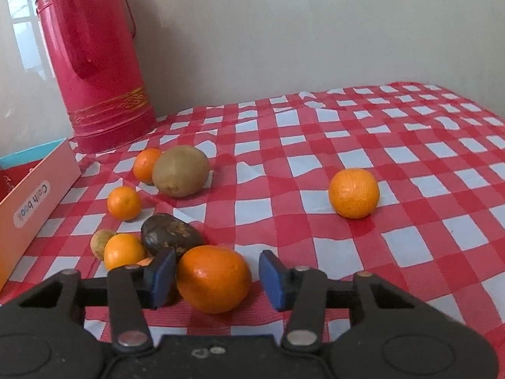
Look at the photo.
The kiwi at [181, 170] has a width of 0.049 m.
Looking through the camera, the kiwi at [181, 170] is about 0.250 m away.
